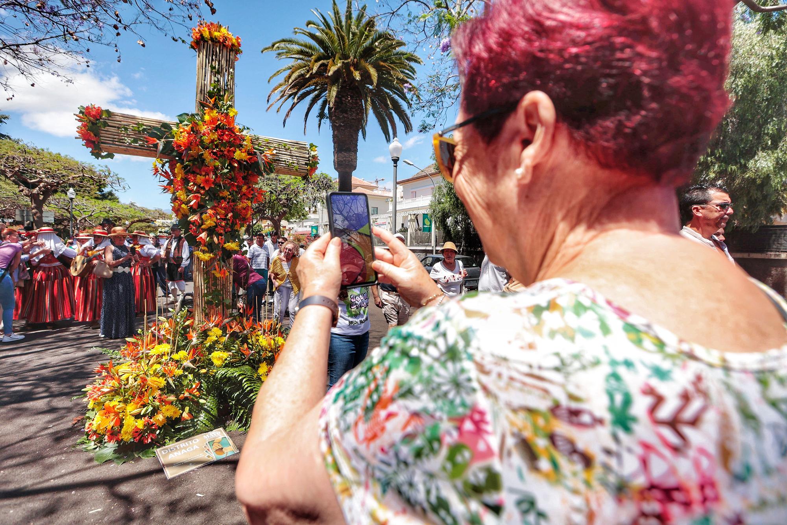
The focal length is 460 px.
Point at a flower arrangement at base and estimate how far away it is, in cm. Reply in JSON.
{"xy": [178, 384], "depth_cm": 351.0}
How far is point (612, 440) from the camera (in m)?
1.16
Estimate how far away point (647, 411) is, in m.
1.16
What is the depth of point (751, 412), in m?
1.17
